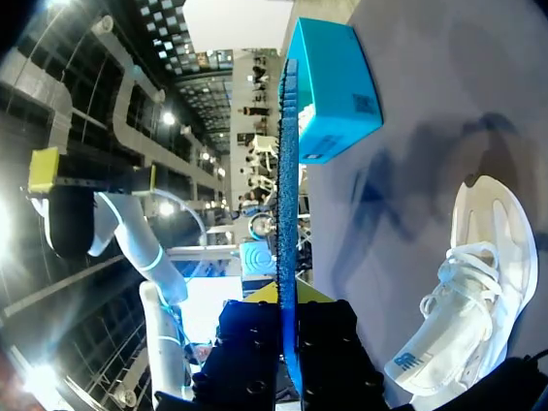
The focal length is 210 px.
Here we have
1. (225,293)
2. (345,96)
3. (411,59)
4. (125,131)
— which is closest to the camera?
(411,59)

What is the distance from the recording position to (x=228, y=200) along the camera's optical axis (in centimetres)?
715.9

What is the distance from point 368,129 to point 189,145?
8.432 m

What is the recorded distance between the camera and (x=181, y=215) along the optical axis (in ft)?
23.289

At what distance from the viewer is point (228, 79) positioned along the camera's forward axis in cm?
638.2

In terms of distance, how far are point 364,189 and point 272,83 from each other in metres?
6.664

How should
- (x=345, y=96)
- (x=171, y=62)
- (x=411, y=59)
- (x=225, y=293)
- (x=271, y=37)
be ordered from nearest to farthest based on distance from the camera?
(x=411, y=59) → (x=345, y=96) → (x=225, y=293) → (x=271, y=37) → (x=171, y=62)

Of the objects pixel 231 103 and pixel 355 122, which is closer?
pixel 355 122

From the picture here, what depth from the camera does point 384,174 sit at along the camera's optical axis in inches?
13.81

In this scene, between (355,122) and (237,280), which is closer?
(355,122)

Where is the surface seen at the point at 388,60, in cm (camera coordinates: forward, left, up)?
(26.3, -20.6, 27.2)

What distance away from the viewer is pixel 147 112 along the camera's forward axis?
5571mm

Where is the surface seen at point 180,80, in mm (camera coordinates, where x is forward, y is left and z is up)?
(6302, 3732, 4832)

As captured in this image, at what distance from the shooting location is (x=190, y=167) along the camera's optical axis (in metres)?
7.497

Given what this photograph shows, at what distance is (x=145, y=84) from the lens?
5.080 metres

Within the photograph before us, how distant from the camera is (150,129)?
5.903m

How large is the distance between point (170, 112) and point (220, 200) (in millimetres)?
3994

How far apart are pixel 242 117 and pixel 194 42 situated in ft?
10.736

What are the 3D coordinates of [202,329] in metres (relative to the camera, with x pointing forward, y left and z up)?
(1.620, 0.712, -1.181)

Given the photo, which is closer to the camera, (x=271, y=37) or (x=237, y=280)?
(x=237, y=280)

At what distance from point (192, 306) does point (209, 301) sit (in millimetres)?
193

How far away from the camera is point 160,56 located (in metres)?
4.962

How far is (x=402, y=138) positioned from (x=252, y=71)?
7148mm
